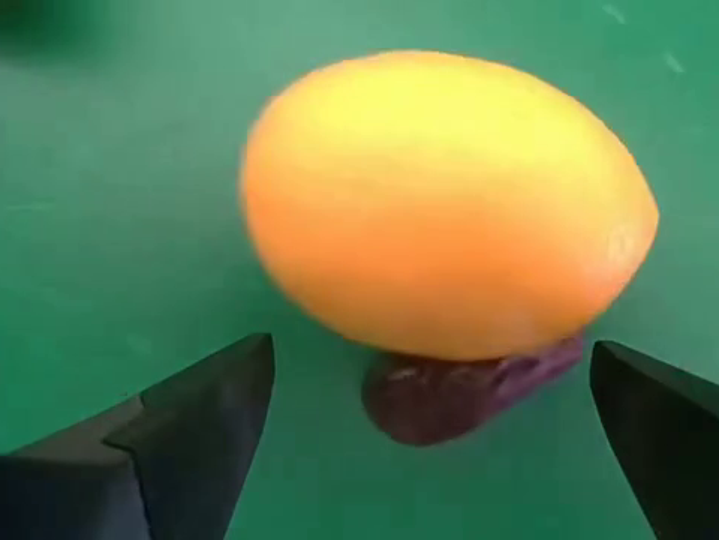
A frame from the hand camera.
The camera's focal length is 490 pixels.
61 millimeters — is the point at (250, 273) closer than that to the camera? no
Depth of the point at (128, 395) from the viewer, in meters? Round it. Estimated at 0.14 meters.
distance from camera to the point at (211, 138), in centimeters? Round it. The depth is 13 centimeters.
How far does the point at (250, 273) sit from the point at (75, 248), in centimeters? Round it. Looks like 5 centimeters.
